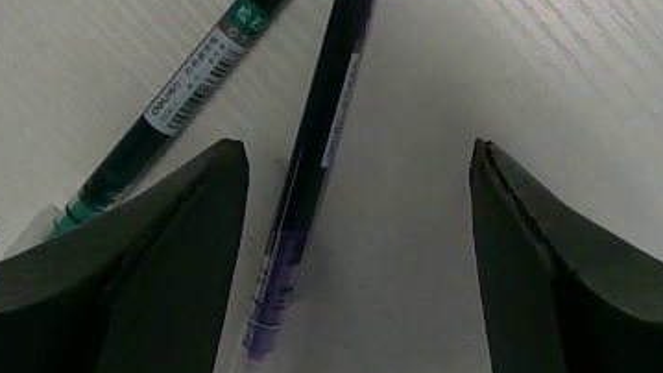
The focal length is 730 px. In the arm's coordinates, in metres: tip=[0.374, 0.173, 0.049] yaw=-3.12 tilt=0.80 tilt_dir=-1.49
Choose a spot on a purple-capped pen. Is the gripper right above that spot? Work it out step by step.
Purple-capped pen: at (337, 69)
Spot straight below the gripper: (372, 131)
Offset right in the image: about -0.008 m
Offset up in the image: about 0.016 m
Image right, in the arm's axes = (cos(yaw), sin(yaw)) = (cos(-3.12), sin(-3.12)) = (-1.000, -0.022)
Image up, in the arm's axes = (-sin(yaw), cos(yaw)) = (0.022, -1.000)
Move = offset right * image right + offset up * image up = -0.008 * (-1.000, -0.022) + 0.016 * (0.022, -1.000) = (0.008, -0.016) m
New position = tip + move = (0.374, 0.173) + (0.008, -0.016) = (0.382, 0.157) m
Length of the move = sqrt(0.008^2 + (-0.016)^2) = 0.018 m
Lined up (within 0.02 m)? 0.018 < 0.02, so yes
